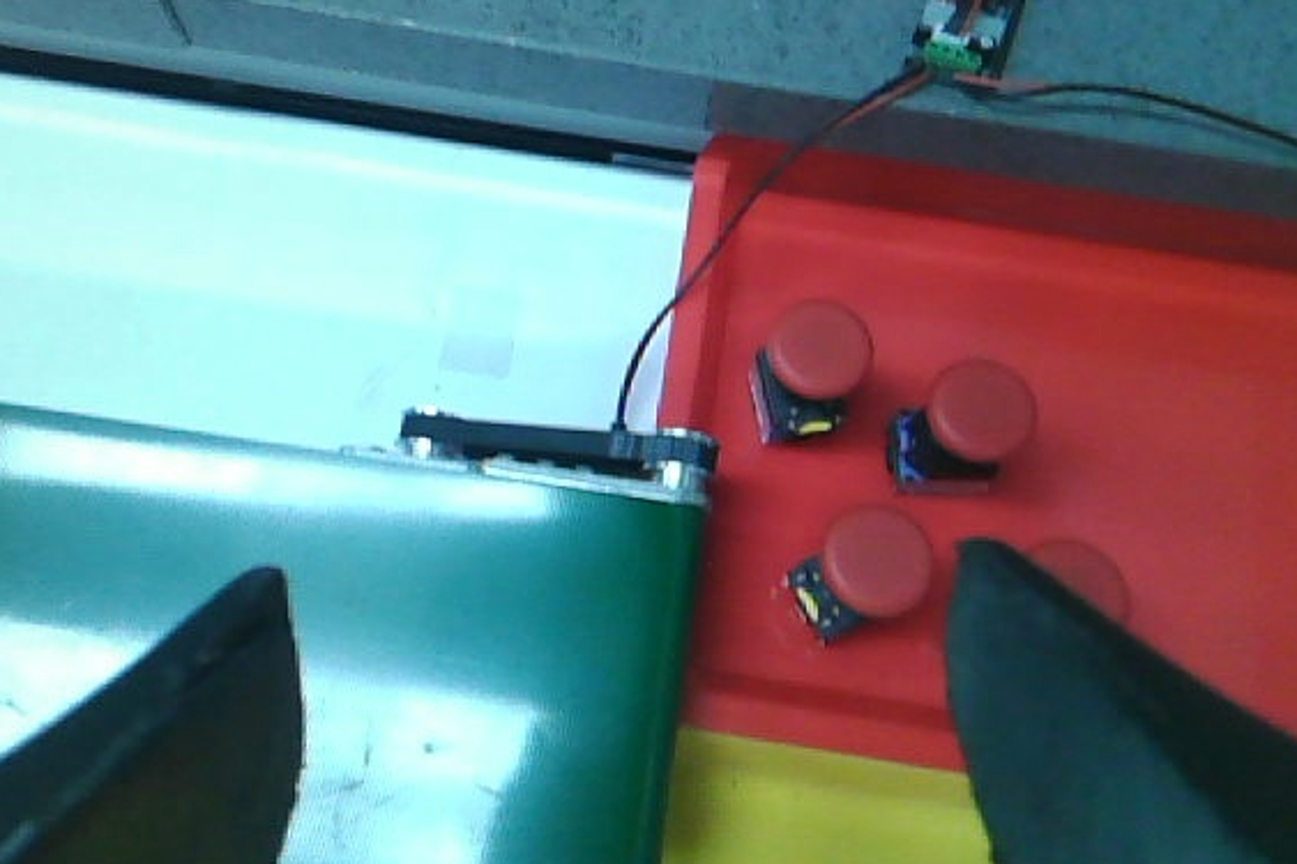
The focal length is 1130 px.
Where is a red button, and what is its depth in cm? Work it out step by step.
Pixel: (878, 554)
Opposite edges: (877, 508), (877, 618)
Span in the image = 618 − 508 = 110 px
True span ≈ 3.6 cm
Distance from the camera = focal length × true span ÷ span in the image = 1130 × 3.6 ÷ 110 = 37.0 cm
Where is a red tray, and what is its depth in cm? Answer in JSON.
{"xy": [1180, 337], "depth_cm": 49.5}
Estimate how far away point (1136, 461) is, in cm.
47.5
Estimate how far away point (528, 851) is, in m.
0.353
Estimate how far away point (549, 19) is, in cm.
43.6
